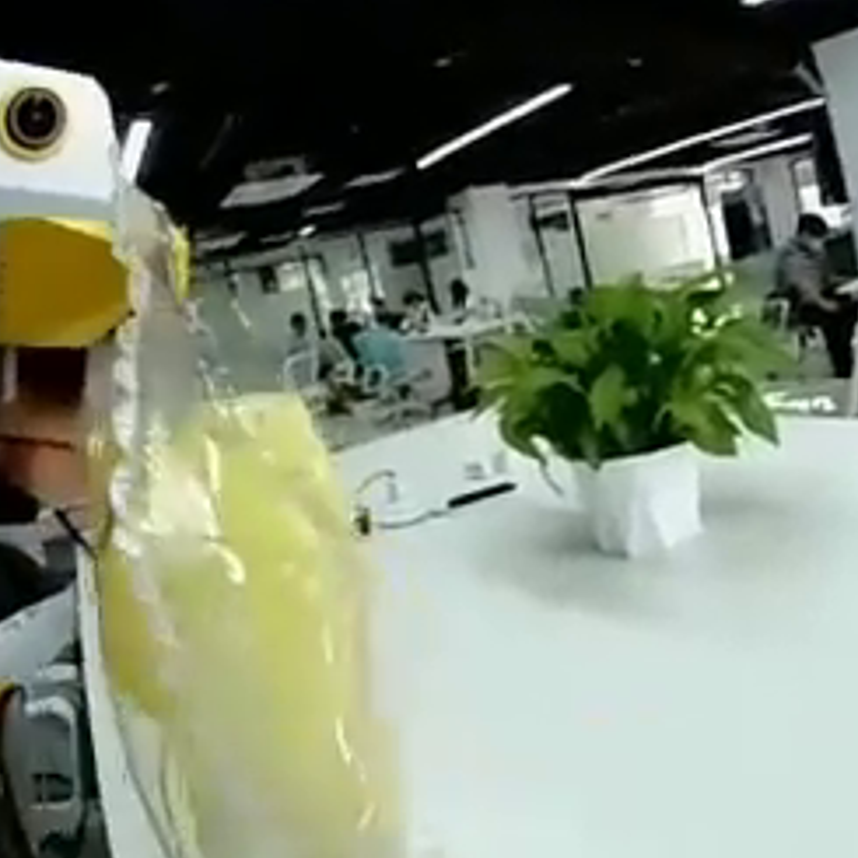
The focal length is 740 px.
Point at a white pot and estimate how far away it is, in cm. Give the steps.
Position in the image: (642, 502)
Endpoints: (590, 516), (700, 494)
Size in the image = sqrt((700 - 590)^2 + (516 - 494)^2) = 112 px
Physical size ≈ 13.3 cm
Depth = focal length * physical size / size in the image = 740 * 13.3 / 112 = 87.9 cm
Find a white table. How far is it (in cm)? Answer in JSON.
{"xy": [814, 702], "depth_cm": 46.8}
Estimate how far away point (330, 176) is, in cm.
569.9
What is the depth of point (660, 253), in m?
5.755
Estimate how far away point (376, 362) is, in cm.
574.4
